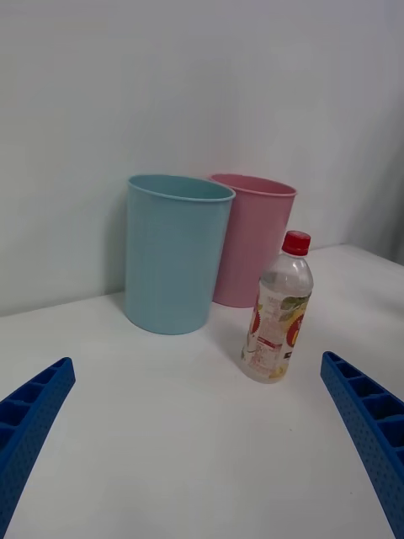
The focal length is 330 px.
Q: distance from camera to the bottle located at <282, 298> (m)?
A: 0.378 m
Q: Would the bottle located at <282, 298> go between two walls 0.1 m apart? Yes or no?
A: Yes
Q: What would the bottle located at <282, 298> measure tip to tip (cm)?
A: 19.6 cm
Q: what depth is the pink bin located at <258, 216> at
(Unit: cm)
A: 52.2 cm
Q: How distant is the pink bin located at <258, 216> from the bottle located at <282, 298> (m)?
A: 0.187 m
